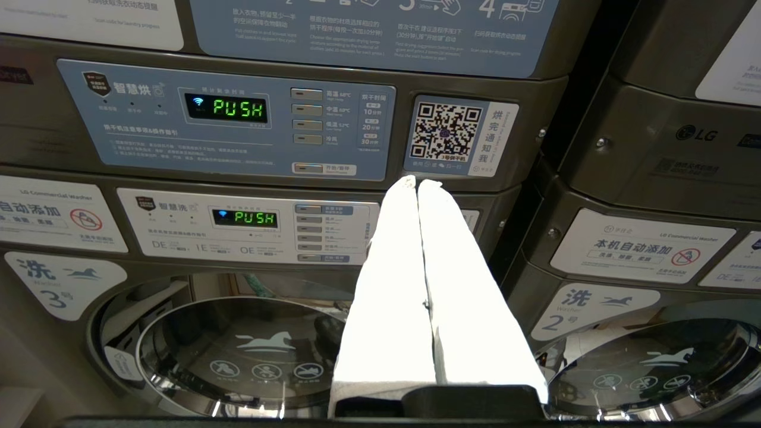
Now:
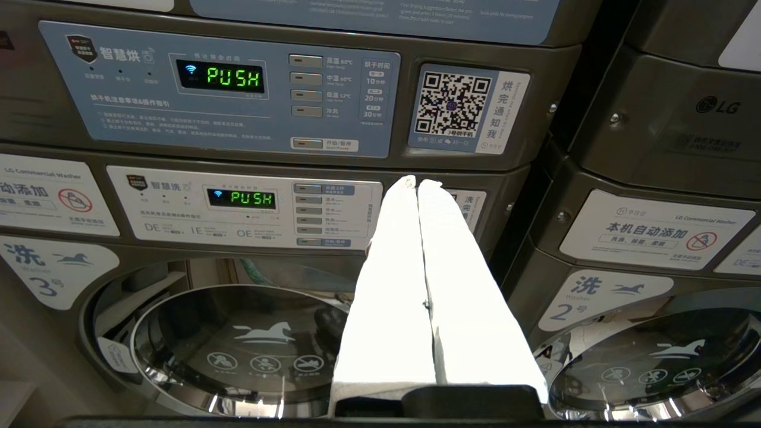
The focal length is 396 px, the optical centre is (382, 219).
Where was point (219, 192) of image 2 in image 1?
[223, 213]
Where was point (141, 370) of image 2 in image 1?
[146, 377]
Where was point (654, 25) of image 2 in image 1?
[636, 59]
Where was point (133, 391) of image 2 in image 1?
[135, 396]
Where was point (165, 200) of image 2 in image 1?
[172, 220]
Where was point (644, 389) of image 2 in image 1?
[637, 394]
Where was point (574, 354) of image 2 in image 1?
[569, 360]
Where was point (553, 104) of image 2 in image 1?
[542, 130]
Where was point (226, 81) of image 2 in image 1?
[231, 111]
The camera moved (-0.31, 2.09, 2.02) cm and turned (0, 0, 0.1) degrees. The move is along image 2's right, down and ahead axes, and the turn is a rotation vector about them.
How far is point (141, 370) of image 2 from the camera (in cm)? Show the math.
Same point in image 1: (146, 377)
Lens distortion: small
With the camera's turn undone = (146, 377) rotated by (0, 0, -0.1) degrees = (146, 377)
Parallax in y = 377 - 370 = 7 px, too small to triangulate
Depth ~ 66.3 cm
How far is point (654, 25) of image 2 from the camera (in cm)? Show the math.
Same point in image 1: (636, 59)
Lens distortion: small
With the camera's turn undone = (636, 59) rotated by (0, 0, -0.1) degrees = (636, 59)
Parallax in y = 59 - 25 = 34 px
Pixels from centre = 59 - 219 = -160 px
Depth = (focal length * move down - pixels from centre * move ahead) / parallax = (396 * 2.09 - (-160) * 2.02) / 34 = (827.64 - (-323.2)) / 34 = 1150.84 / 34 = 33.8 cm
